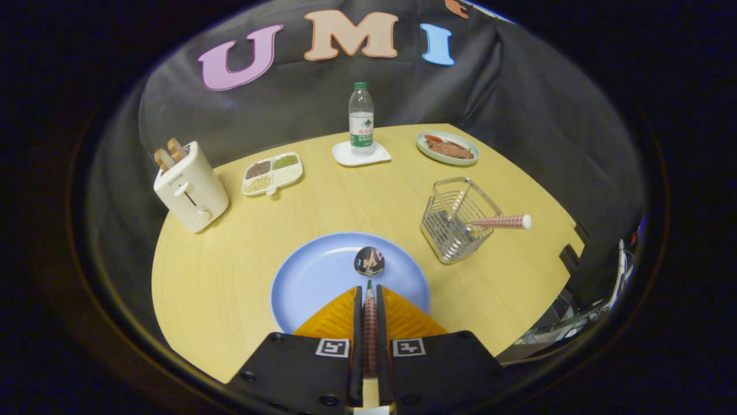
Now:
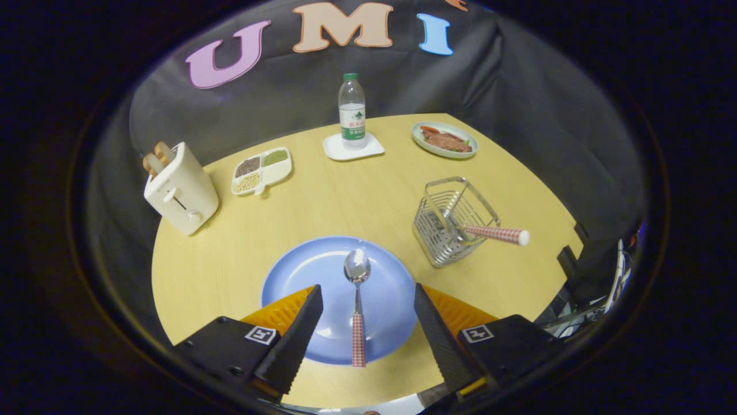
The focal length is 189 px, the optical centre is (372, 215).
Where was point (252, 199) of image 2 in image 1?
[263, 200]
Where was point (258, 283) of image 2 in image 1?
[267, 279]
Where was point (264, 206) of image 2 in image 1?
[275, 207]
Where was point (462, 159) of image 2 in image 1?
[465, 166]
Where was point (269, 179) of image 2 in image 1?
[280, 181]
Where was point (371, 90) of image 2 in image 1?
[377, 101]
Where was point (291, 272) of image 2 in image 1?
[302, 268]
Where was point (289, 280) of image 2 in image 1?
[300, 276]
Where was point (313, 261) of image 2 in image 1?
[324, 256]
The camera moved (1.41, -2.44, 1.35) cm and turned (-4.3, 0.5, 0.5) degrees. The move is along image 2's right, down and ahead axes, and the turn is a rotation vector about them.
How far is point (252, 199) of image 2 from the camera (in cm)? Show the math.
Match in image 1: (263, 200)
Lens distortion: too large to triangulate
Depth ≈ 35.1 cm
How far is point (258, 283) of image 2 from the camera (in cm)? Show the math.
Match in image 1: (267, 279)
Lens distortion: too large to triangulate
Depth ≈ 23.9 cm
